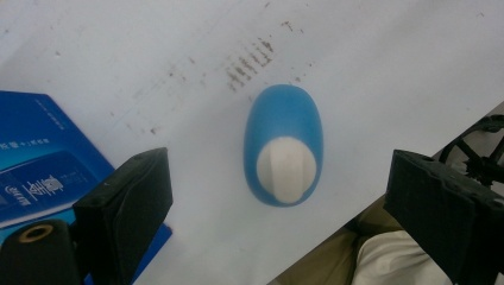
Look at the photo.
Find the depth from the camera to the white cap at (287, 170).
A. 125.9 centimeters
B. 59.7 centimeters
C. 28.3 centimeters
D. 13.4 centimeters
D.
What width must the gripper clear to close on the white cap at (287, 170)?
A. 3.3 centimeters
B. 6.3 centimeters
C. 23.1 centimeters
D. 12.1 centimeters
A.
